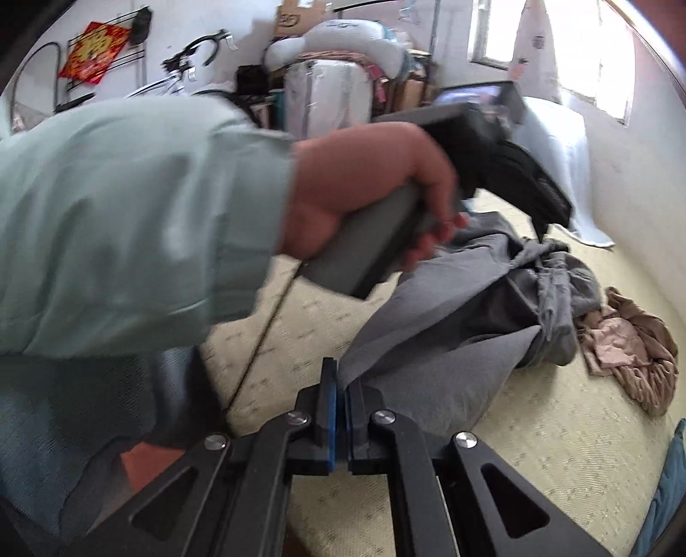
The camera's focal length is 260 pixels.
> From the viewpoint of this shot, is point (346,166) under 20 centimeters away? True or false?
True.
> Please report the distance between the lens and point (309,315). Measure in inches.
11.2 inches.
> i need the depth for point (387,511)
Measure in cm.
15.1 centimeters.
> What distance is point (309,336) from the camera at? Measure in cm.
26.6 centimeters.
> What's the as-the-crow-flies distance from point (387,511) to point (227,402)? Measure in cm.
16.3 centimeters.
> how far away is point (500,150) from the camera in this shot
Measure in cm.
11.4 centimeters.
